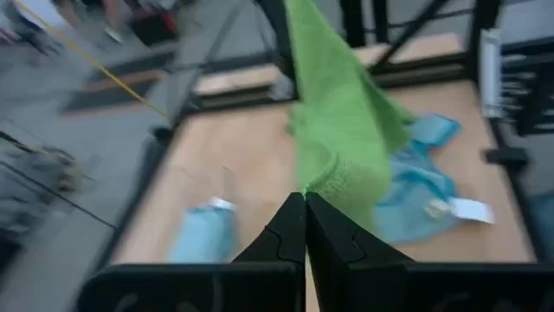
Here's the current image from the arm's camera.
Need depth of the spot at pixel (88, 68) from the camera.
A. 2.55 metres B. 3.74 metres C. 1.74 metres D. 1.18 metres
B. 3.74 metres
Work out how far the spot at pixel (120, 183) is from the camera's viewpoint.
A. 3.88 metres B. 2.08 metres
B. 2.08 metres
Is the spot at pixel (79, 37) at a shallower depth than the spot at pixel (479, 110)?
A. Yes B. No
B. No
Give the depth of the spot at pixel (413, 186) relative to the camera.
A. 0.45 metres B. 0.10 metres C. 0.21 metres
A. 0.45 metres
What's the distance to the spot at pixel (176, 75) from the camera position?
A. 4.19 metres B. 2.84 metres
B. 2.84 metres
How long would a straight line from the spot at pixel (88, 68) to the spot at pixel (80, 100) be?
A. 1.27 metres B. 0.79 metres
B. 0.79 metres
